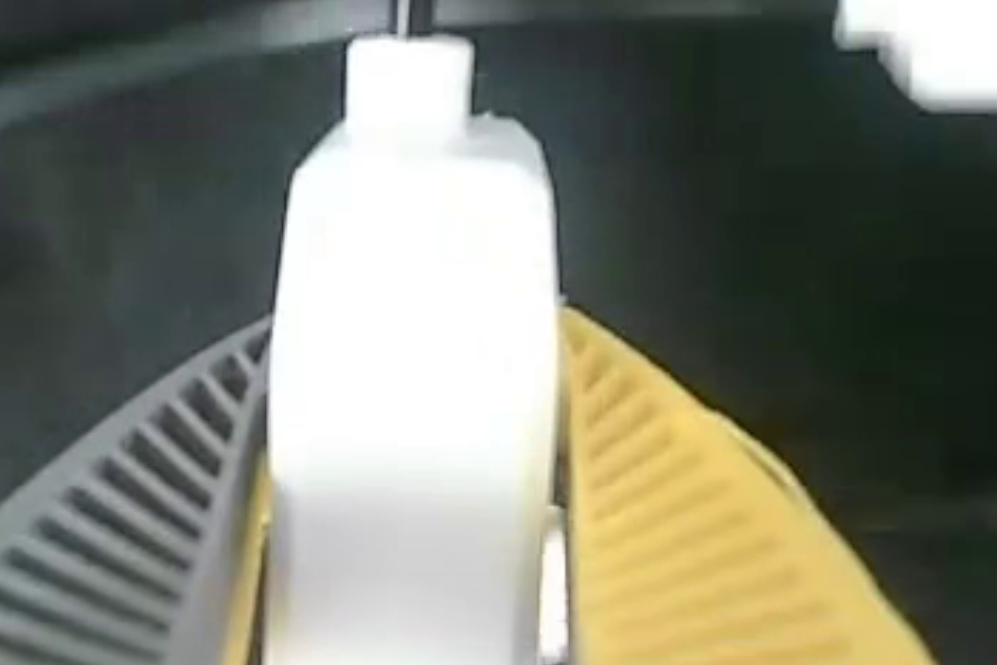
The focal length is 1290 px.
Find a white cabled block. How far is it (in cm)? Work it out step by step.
Pixel: (401, 484)
Edge pixels: (267, 413), (557, 417)
Size in pixels = sqrt((557 - 267)^2 + (417 - 413)^2) = 290 px
Physical size: about 2.4 cm
Depth = focal length * physical size / size in pixels = 1290 * 2.4 / 290 = 10.7 cm
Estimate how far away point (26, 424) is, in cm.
19.4
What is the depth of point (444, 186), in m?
0.112
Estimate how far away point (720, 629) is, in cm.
8.7
